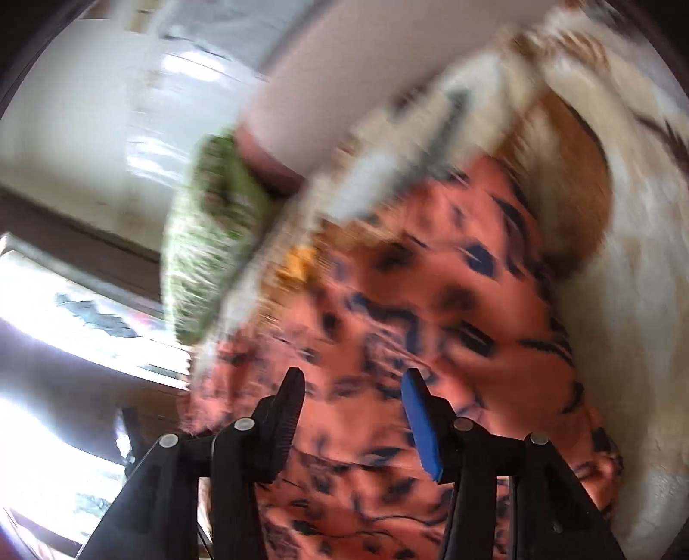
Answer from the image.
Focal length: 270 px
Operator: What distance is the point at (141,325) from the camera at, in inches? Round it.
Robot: 36 inches
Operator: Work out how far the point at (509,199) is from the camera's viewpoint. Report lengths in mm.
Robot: 108 millimetres
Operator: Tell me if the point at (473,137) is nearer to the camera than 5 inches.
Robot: no
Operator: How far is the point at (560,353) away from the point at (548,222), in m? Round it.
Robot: 0.07 metres
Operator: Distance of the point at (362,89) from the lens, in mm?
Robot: 291 millimetres
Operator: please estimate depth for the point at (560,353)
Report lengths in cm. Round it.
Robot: 9 centimetres
